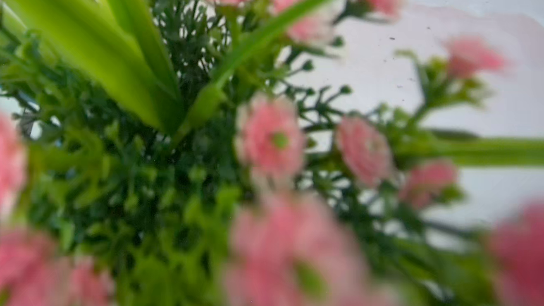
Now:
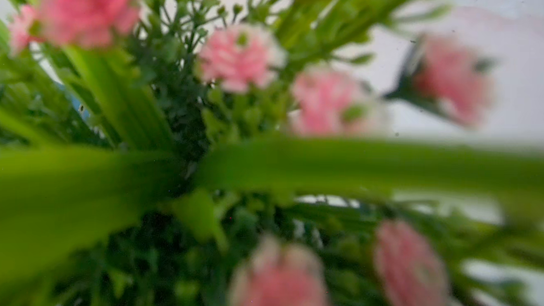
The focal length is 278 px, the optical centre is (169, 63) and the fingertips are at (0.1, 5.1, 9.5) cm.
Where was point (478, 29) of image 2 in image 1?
[450, 26]
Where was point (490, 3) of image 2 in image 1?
[458, 3]
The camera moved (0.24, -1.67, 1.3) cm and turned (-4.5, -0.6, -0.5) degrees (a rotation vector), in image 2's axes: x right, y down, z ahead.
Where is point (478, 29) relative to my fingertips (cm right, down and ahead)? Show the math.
In image 1: (450, 26)
Lens distortion: small
With the camera's turn undone = (450, 26) rotated by (4.5, 0.6, 0.5) degrees = (460, 6)
Parallax in y = 6 − 29 = -23 px
Pixels from centre = 6 − 63 = -57 px
Depth = (focal length × move down − pixels from centre × move ahead) / parallax = (278 × (-1.67) − (-57) × 1.3) / (-23) = (-464.26 − (-74.1)) / (-23) = -390.16 / (-23) = 17.0 cm
Right of the camera ≈ 18.9 cm
Down from the camera ≈ -1.9 cm
From the fingertips = (right, down, depth) − fingertips = (18.9, -1.9, 17.0) − (0.1, 5.1, 9.5) = (18.8, -7.0, 7.5) cm
Between the fingers? no
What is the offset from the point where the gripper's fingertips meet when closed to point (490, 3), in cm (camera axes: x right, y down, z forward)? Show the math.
In image 1: (458, 3)
Lens distortion: small
With the camera's turn undone = (458, 3) rotated by (4.5, 0.6, 0.5) degrees = (471, -18)
Parallax in y = -18 − 3 = -21 px
Pixels from centre = -18 − 63 = -81 px
Depth = (focal length × move down − pixels from centre × move ahead) / parallax = (278 × (-1.67) − (-81) × 1.3) / (-21) = (-464.26 − (-105.3)) / (-21) = -358.96 / (-21) = 17.1 cm
Right of the camera ≈ 19.8 cm
Down from the camera ≈ -3.4 cm
From the fingertips = (right, down, depth) − fingertips = (19.8, -3.4, 17.1) − (0.1, 5.1, 9.5) = (19.7, -8.5, 7.6) cm
Between the fingers? no
